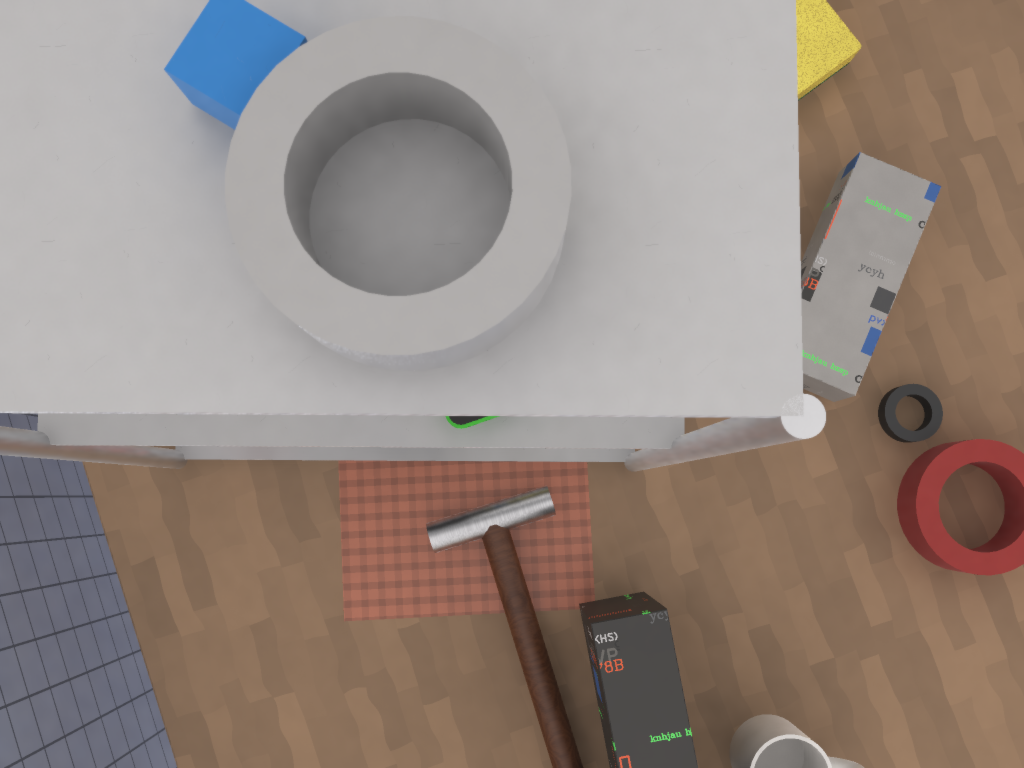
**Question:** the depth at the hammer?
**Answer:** 97.8 centimetres.

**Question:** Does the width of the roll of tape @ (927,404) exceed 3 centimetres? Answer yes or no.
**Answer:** Yes.

